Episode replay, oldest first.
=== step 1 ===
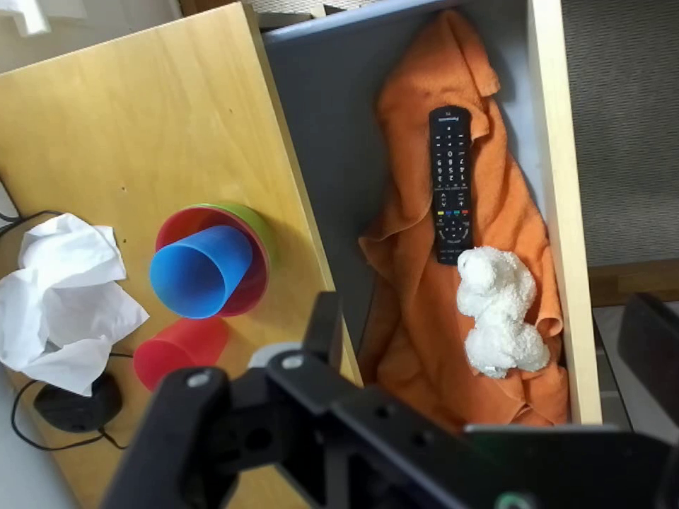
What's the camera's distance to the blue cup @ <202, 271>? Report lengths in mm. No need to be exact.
539 mm
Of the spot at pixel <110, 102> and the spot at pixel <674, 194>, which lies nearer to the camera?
the spot at pixel <110, 102>
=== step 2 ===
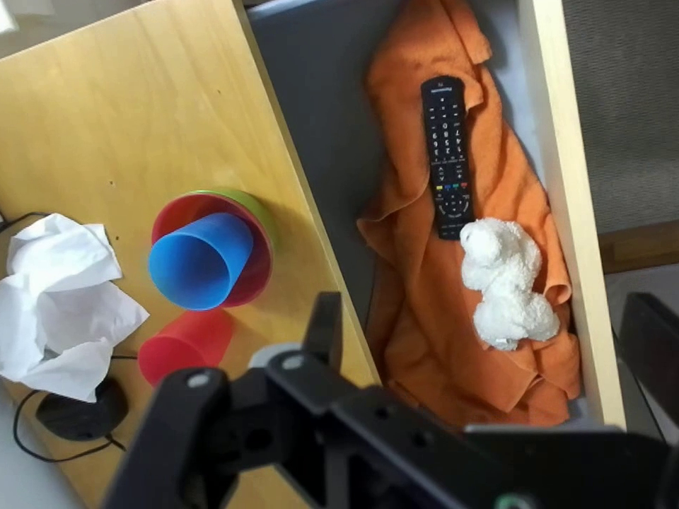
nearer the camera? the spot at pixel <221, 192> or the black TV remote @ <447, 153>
the spot at pixel <221, 192>
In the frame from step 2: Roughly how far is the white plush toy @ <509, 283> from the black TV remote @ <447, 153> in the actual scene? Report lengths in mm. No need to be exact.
182 mm
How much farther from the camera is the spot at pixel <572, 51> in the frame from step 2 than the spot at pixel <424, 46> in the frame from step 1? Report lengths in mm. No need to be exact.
439 mm
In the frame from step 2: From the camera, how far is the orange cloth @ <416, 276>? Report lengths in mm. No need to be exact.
726 mm
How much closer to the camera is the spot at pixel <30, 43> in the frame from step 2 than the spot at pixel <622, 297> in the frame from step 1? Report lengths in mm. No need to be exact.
349 mm
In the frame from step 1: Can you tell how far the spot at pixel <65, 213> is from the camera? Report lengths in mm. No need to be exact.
611 mm
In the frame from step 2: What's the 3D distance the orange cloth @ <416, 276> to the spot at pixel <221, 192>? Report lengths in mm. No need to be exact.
332 mm
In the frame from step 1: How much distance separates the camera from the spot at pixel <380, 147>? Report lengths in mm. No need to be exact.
718 mm
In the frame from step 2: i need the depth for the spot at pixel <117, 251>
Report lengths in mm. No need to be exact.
593 mm
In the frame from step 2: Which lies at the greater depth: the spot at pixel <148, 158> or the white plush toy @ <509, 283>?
the white plush toy @ <509, 283>
